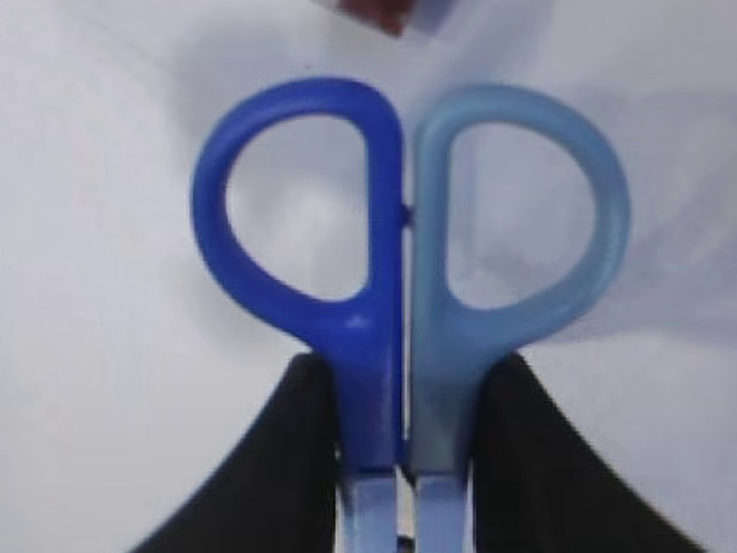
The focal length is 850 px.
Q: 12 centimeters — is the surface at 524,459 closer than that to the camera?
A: Yep.
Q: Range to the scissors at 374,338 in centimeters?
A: ~11.3 centimeters.
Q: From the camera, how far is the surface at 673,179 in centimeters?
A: ~12.8 centimeters.
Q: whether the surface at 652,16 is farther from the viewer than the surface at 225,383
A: Nope.
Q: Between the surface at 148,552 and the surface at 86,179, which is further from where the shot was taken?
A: The surface at 86,179.
